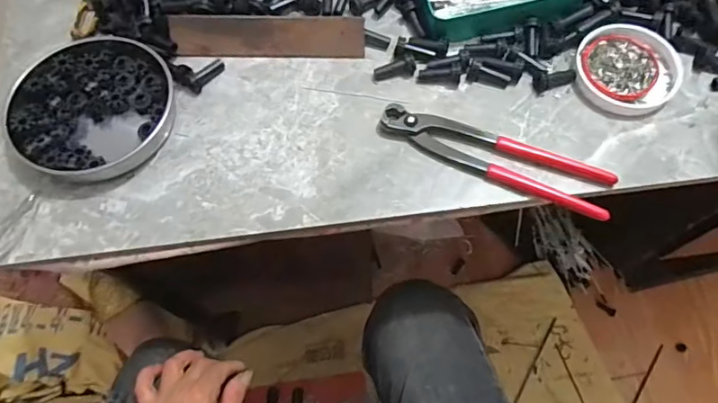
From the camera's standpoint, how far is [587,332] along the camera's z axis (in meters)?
1.159

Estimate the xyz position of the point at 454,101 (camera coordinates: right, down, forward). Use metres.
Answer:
(0.086, -0.090, 0.466)

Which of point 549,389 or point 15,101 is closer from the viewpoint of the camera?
point 15,101

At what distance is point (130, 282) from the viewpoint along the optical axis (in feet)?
3.249

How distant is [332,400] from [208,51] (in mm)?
859

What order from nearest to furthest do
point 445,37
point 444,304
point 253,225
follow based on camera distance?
point 253,225 < point 445,37 < point 444,304

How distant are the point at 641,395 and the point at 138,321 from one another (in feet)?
3.506

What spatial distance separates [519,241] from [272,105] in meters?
0.891

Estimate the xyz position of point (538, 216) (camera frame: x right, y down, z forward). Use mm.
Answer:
(422, 35, 1218)

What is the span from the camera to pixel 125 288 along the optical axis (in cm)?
98.8

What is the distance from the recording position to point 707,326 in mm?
1191

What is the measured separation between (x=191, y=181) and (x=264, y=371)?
2.631 feet

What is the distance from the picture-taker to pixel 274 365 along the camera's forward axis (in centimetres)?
115.4

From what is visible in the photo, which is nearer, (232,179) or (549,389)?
(232,179)

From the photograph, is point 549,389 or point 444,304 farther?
point 549,389

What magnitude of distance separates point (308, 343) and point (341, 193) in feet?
2.776

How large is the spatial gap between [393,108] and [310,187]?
0.328ft

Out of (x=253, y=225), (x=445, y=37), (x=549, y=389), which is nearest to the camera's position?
(x=253, y=225)

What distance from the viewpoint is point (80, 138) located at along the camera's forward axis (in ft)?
1.545

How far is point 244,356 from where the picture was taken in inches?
44.93

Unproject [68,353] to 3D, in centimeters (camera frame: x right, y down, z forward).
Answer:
(-54.3, 28.6, 97.0)

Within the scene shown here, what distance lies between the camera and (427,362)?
538mm

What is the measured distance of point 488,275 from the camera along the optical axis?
1227 millimetres
